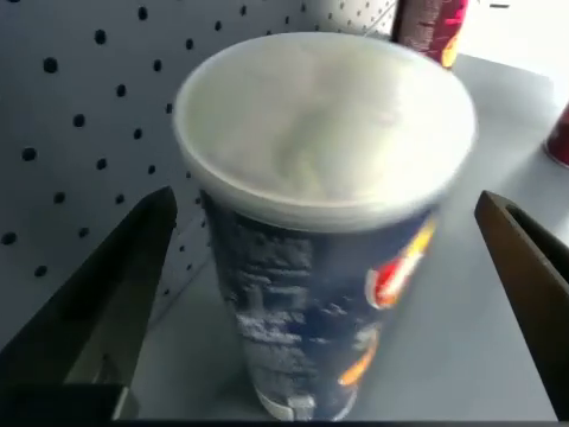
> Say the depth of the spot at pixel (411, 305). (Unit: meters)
0.282 meters, roughly.
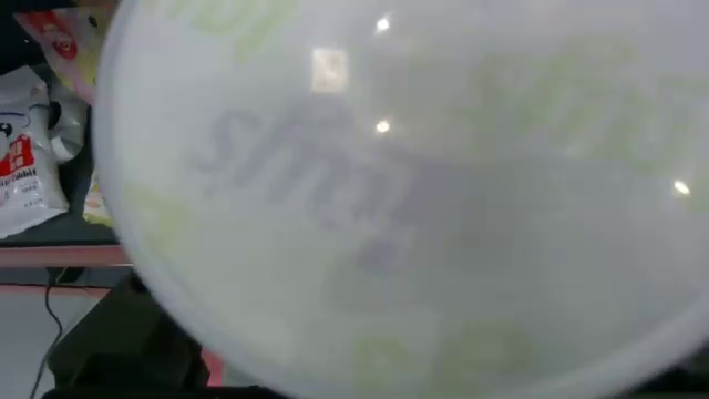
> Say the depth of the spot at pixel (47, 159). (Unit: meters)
0.479 meters, roughly.
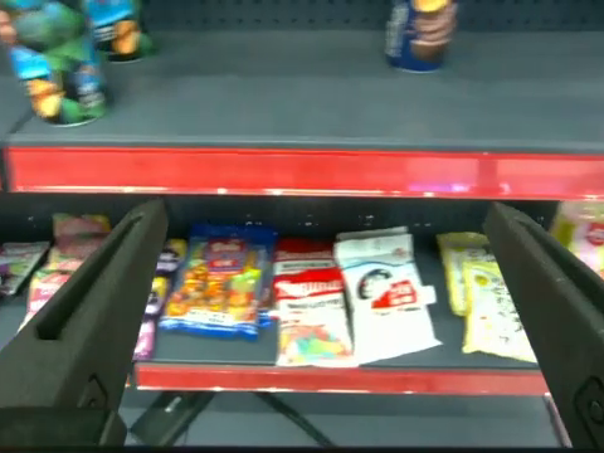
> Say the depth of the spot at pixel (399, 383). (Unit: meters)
0.669 meters, roughly.
